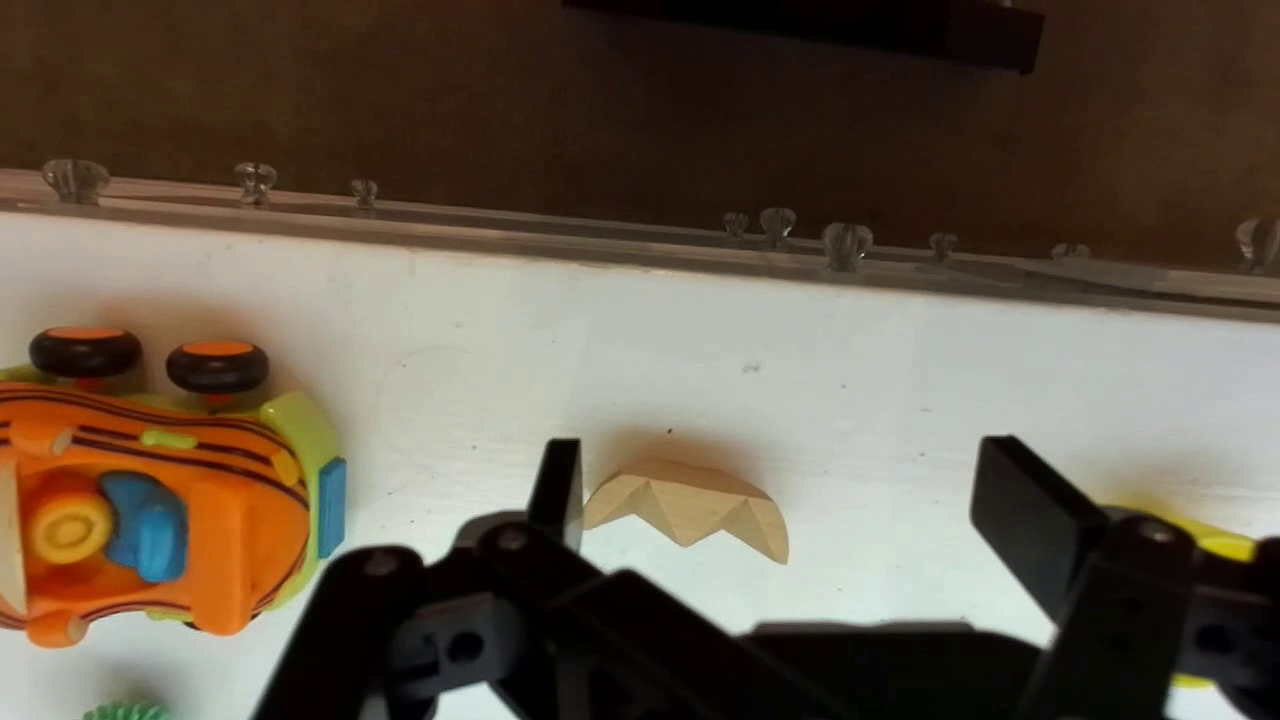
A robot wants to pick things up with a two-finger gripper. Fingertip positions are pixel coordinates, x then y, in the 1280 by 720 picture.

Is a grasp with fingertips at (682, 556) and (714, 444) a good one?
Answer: Yes

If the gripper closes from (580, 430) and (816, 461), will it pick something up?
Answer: No

